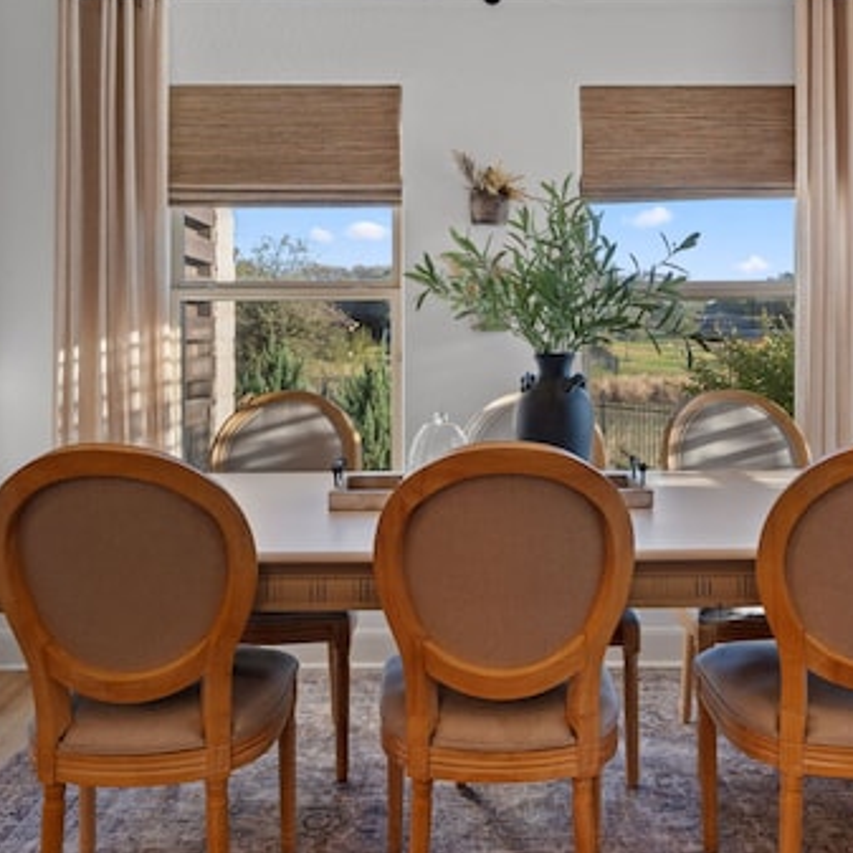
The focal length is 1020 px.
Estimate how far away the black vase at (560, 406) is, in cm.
238.9
